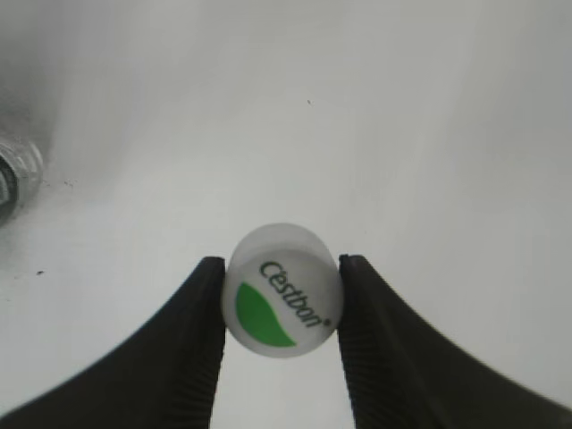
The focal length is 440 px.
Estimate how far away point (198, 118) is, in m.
0.252
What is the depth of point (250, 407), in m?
0.306
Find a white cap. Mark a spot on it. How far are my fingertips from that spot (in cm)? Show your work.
Where the fingertips would meet: pixel (283, 290), depth ≈ 12.1 cm
White cap: pixel (282, 301), depth ≈ 10.1 cm
Forward = object depth - fingertip depth = 10.1 - 12.1 = -2.0 cm
Right of the fingertips ≈ 0.0 cm
Down from the fingertips ≈ -0.2 cm
Distance = √(forward² + right² + down²) = √((-2.0)² + 0.0² + (-0.2)²) = 2.0 cm
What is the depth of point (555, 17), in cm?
25.4
